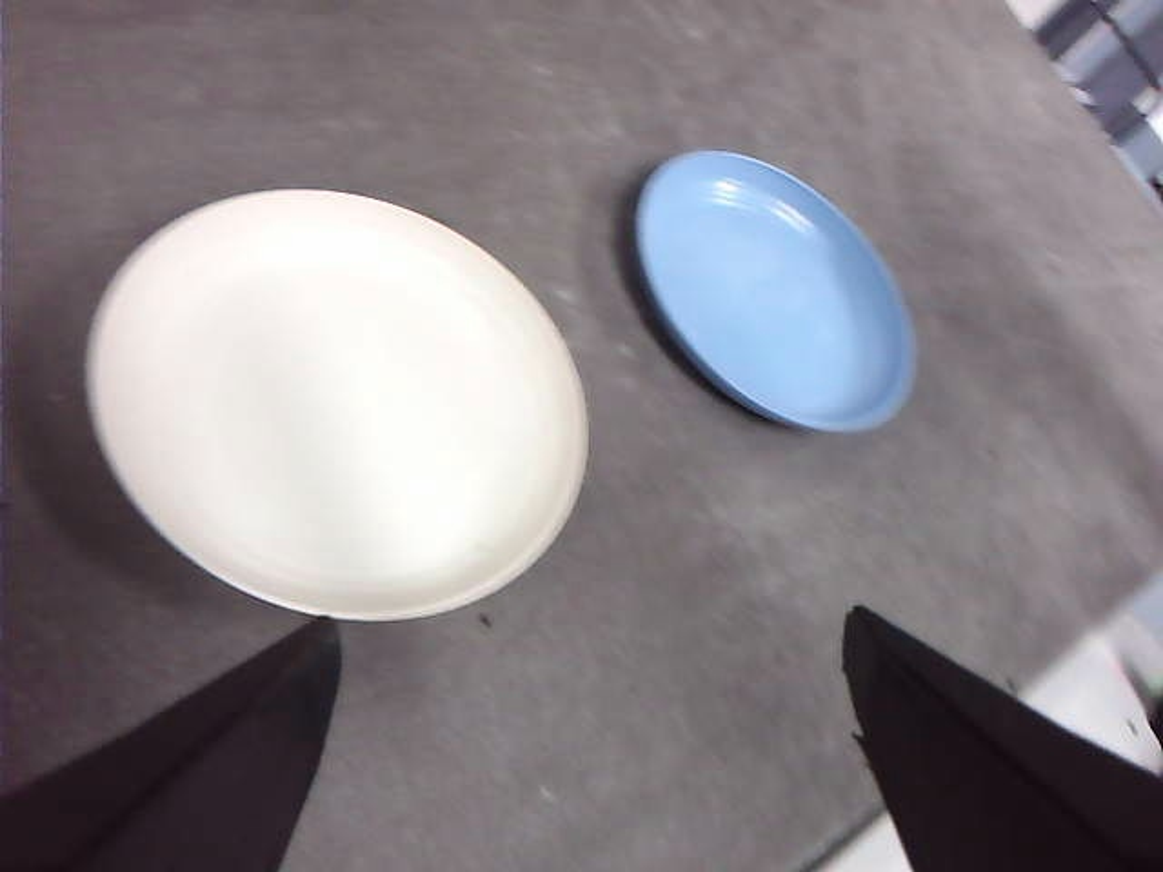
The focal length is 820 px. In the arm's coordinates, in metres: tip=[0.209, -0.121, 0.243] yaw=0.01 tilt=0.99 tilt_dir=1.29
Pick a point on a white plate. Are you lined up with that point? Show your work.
White plate: pixel (337, 400)
Where the gripper would land, going straight down: (345, 833)
Error right in the image ≈ -0.034 m
Error up in the image ≈ 0.173 m
Image right, in the arm's axes = (cos(yaw), sin(yaw)) = (cos(0.01), sin(0.01)) = (1.000, 0.010)
Image up, in the arm's axes = (-sin(yaw), cos(yaw)) = (-0.010, 1.000)
Move = error right × image right + error up × image up = -0.034 × (1.000, 0.010) + 0.173 × (-0.010, 1.000) = (-0.036, 0.173) m
Target = tip + move = (0.209, -0.121) + (-0.036, 0.173) = (0.173, 0.052) m
Distance to move = √((-0.036)² + 0.173²) = 0.177 m
Lined up (within 0.02 m)? 0.177 ≥ 0.02, so no
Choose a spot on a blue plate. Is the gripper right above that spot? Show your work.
Blue plate: pixel (773, 291)
Where the gripper would land, going straight down: (345, 833)
Error right in the image ≈ 0.218 m
Error up in the image ≈ 0.329 m
Image right, in the arm's axes = (cos(yaw), sin(yaw)) = (cos(0.01), sin(0.01)) = (1.000, 0.010)
Image up, in the arm's axes = (-sin(yaw), cos(yaw)) = (-0.010, 1.000)
Move = error right × image right + error up × image up = 0.218 × (1.000, 0.010) + 0.329 × (-0.010, 1.000) = (0.215, 0.331) m
Target = tip + move = (0.209, -0.121) + (0.215, 0.331) = (0.424, 0.210) m
Distance to move = √(0.215² + 0.331²) = 0.395 m
Lined up (within 0.02 m)? 0.395 ≥ 0.02, so no
